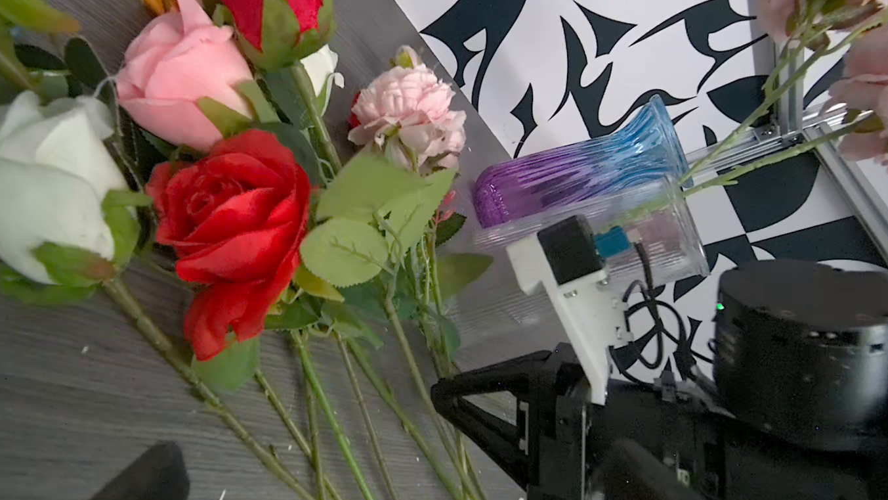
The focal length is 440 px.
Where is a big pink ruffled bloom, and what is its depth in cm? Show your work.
Pixel: (404, 116)
Edges: (361, 90), (464, 140)
Apparent size = sqrt((464 - 361)^2 + (140 - 90)^2) = 114 px
Actual size: about 8.6 cm
Depth = focal length * actual size / apparent size = 440 * 8.6 / 114 = 33.2 cm
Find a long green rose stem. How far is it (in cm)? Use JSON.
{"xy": [300, 343], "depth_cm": 24.6}
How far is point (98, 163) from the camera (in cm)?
14.5
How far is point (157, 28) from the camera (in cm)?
17.3
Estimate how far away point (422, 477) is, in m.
0.302
